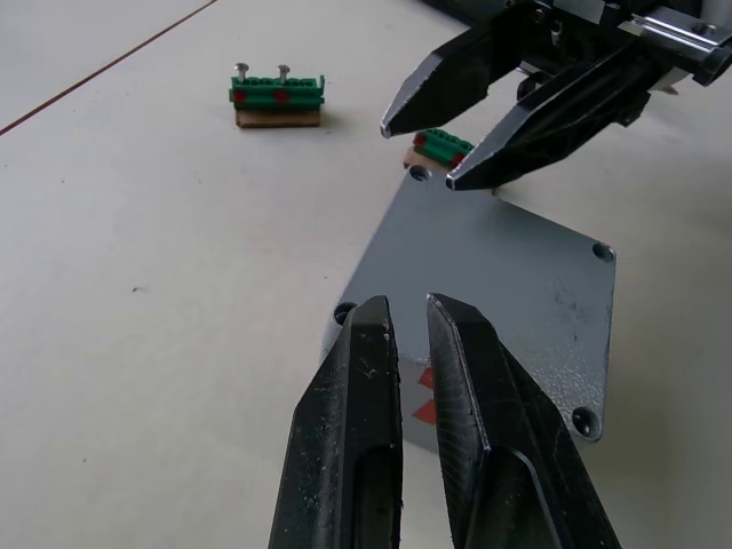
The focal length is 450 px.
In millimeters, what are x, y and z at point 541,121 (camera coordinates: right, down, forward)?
(56, -48, 143)

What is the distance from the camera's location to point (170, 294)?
17.5 centimetres

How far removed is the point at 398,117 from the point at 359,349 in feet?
0.366

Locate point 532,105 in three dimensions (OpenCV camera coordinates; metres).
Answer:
(0.053, -0.053, 0.143)

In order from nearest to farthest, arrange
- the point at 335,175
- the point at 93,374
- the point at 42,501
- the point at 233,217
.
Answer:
the point at 42,501 → the point at 93,374 → the point at 233,217 → the point at 335,175

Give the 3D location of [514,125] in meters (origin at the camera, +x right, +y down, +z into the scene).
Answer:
(0.047, -0.047, 0.143)

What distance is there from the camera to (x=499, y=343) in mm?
75

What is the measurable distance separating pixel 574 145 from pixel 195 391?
0.509ft

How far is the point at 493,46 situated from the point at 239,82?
0.126 meters

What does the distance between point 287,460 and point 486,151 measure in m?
0.117

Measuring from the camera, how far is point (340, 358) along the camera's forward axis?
0.074 metres

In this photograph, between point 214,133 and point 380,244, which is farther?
point 214,133

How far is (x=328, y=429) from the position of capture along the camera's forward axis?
6.3 centimetres

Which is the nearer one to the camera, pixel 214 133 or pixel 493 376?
pixel 493 376

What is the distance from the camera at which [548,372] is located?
0.123 metres

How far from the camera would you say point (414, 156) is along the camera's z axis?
0.242 meters

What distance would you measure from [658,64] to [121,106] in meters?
0.235

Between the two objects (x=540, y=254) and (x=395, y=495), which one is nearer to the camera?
(x=395, y=495)

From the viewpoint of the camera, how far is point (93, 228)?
18.5 centimetres

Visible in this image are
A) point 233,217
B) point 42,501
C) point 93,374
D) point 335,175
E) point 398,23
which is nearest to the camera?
point 42,501

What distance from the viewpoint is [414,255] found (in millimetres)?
137

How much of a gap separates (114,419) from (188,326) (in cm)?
3.9

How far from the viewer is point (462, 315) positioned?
0.083 metres
